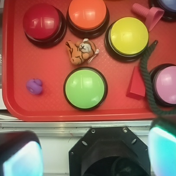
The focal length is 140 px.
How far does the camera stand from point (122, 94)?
0.940ft

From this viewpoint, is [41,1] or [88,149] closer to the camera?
[88,149]

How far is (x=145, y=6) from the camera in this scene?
29.0cm

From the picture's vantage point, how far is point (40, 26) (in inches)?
10.35

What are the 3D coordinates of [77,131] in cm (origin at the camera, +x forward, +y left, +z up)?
(28.5, 2.1, -8.7)

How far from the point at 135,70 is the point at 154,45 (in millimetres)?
64

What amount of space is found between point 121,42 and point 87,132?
0.177 metres

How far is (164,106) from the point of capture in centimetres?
27.0

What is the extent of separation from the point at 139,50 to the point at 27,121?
253mm

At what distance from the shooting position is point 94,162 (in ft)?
0.635

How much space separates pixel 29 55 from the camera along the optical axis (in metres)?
0.296

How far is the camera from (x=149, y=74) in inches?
11.09

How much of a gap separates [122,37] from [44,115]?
8.22 inches

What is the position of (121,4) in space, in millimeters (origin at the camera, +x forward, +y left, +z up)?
(291, -69, 176)

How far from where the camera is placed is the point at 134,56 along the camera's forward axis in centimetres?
26.1

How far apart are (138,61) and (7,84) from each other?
266 mm

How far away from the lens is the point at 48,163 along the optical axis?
288 millimetres

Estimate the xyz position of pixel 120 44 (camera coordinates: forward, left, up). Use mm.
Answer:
(255, -59, 78)

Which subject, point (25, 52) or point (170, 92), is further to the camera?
point (25, 52)
